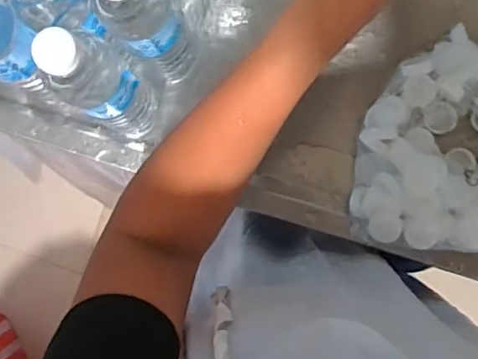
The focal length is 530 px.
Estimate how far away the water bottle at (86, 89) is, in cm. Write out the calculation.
Edges: (32, 40), (157, 117)
Physical size ≈ 12.6 cm
Size in pixels = √((157 − 32)² + (117 − 40)²) = 147 px
Distance = focal length × physical size ÷ size in pixels = 530 × 12.6 ÷ 147 = 45.4 cm
